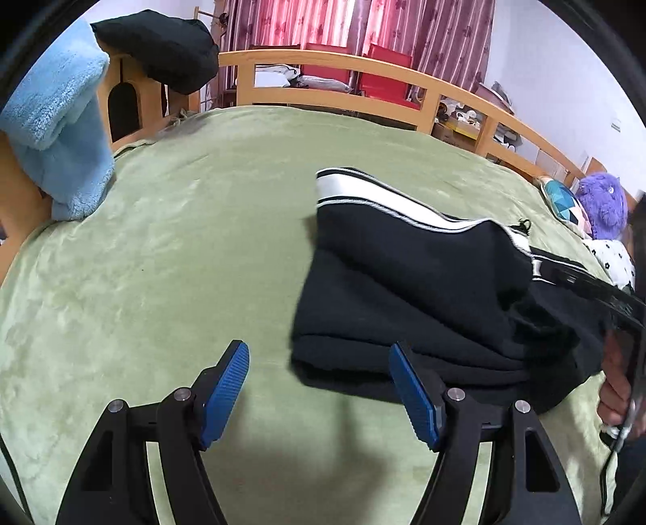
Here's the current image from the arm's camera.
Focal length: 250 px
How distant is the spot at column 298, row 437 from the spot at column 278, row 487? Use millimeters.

42

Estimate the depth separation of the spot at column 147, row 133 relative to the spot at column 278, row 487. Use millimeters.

397

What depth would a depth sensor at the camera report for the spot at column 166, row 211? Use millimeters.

307

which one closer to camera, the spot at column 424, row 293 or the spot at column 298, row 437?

spot at column 298, row 437

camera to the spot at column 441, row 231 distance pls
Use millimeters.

210

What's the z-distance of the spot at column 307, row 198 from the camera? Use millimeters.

358

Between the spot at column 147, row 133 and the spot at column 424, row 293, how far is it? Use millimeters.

832

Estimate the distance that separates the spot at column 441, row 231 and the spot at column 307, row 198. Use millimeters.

213

